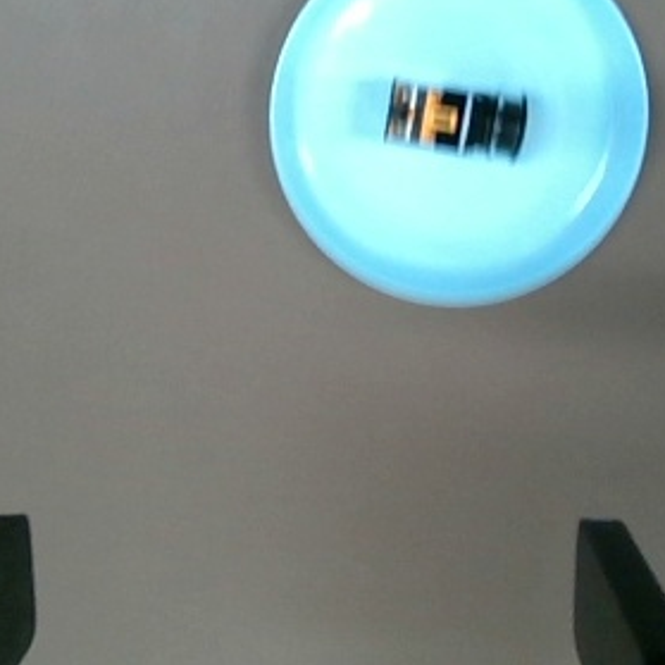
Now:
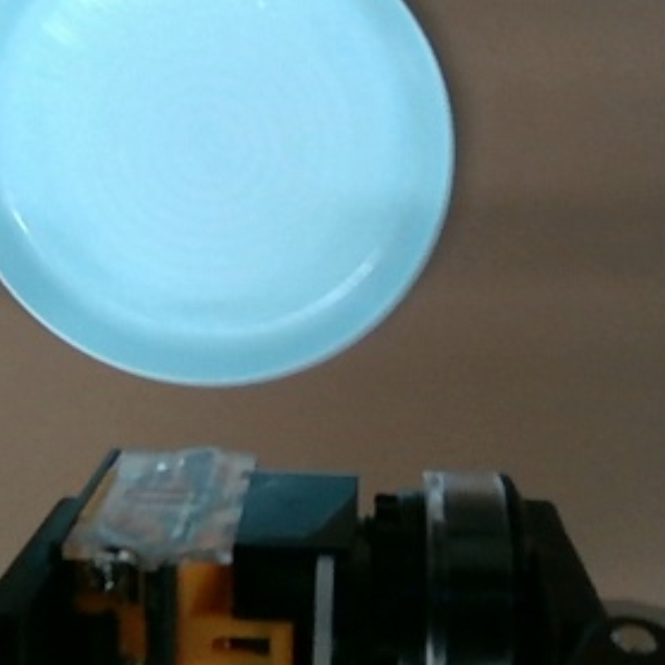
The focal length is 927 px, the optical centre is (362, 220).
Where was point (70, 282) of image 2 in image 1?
[339, 214]
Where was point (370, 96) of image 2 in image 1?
[584, 84]
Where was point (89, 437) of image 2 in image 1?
[332, 344]
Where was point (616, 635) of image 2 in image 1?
on the gripper
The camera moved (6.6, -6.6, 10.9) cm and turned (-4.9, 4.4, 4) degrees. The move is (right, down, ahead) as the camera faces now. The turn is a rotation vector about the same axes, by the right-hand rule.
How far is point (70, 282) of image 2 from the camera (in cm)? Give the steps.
Match in image 1: (339, 214)
Lens distortion: small
Without the rotation = (339, 214) rotated by (4.9, -4.4, -4) degrees = (264, 138)
Parallax in x = 264 − 70 = 194 px
Pixels from centre = 264 − 362 = -98 px
Depth = (focal length × move right − pixels from centre × move ahead) / parallax = (927 × 6.6 − (-98) × 10.9) / 194 = (6118.2 − (-1068.2)) / 194 = 7186.4 / 194 = 37.0 cm
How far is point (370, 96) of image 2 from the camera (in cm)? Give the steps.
Match in image 1: (584, 84)
Lens distortion: small
Without the rotation = (584, 84) rotated by (4.9, -4.4, -4) degrees = (500, -8)
Parallax in x = 500 − 370 = 130 px
Pixels from centre = 500 − 362 = 138 px
Depth = (focal length × move right − pixels from centre × move ahead) / parallax = (927 × 6.6 − 138 × 10.9) / 130 = (6118.2 − 1504.2) / 130 = 4614 / 130 = 35.5 cm
